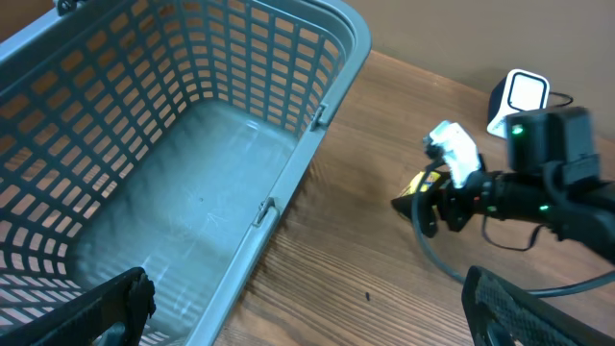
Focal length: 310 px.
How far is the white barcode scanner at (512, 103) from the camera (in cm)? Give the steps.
Real span ≈ 14.6 cm
Opposite edges: (487, 129), (540, 76)
Span in the image = √((540 − 487)² + (129 − 76)²) = 75 px
Depth = focal length × real span ÷ span in the image = 310 × 14.6 ÷ 75 = 60.3 cm
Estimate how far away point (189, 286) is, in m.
0.433
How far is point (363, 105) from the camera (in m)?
0.662
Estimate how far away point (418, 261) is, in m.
0.518
